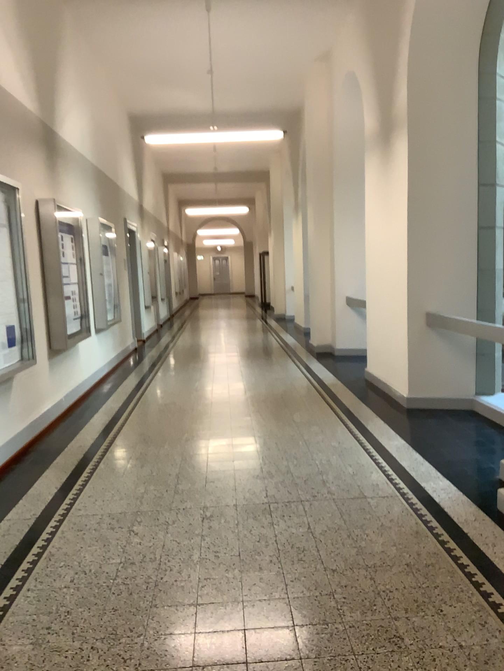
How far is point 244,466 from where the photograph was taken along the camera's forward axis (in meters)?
4.07

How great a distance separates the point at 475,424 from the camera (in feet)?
15.5

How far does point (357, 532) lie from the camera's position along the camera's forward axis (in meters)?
3.02

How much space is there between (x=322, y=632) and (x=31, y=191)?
4.04 metres

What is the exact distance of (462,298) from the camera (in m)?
4.80

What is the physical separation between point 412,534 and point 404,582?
463mm

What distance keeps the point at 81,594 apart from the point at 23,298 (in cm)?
276

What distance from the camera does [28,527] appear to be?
127 inches

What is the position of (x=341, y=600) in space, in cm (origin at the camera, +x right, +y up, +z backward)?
(38, -115, -241)

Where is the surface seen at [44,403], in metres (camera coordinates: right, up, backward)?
(-1.83, -0.62, -4.93)

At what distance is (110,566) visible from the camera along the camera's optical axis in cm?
277

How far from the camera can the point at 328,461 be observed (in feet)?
13.4

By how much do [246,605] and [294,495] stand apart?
3.83 ft

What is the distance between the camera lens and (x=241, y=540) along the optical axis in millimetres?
2982

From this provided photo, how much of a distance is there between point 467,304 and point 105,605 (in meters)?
3.68

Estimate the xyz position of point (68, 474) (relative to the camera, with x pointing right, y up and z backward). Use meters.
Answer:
(-1.34, -1.02, -4.06)

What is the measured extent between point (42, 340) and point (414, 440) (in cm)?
323

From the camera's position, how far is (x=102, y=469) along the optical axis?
13.6ft
